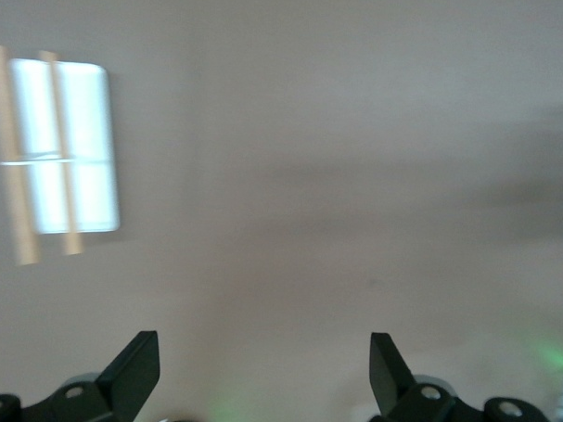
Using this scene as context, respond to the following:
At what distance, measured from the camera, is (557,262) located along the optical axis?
79.2 centimetres

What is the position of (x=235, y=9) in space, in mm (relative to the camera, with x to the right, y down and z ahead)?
(-69, -300, 540)

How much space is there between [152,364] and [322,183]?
50.6 cm

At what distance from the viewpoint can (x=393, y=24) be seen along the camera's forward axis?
59.8cm

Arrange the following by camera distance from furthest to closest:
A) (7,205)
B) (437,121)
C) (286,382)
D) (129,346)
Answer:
(286,382) → (437,121) → (7,205) → (129,346)

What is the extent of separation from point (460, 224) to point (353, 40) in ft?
1.340

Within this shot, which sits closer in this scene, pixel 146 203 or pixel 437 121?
pixel 146 203

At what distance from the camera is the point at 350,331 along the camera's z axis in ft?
2.307

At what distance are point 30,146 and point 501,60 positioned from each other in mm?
796

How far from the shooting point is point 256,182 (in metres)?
0.600

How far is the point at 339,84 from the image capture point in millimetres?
598

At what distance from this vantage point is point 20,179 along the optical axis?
43.8cm

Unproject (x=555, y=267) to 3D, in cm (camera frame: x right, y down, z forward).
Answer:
(61.9, 12.8, 79.5)

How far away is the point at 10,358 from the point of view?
568 mm

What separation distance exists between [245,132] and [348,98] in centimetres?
18.3

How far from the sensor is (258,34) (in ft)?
1.817

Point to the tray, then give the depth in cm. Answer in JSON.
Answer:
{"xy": [89, 149], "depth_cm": 52.6}

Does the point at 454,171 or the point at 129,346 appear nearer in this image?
the point at 129,346
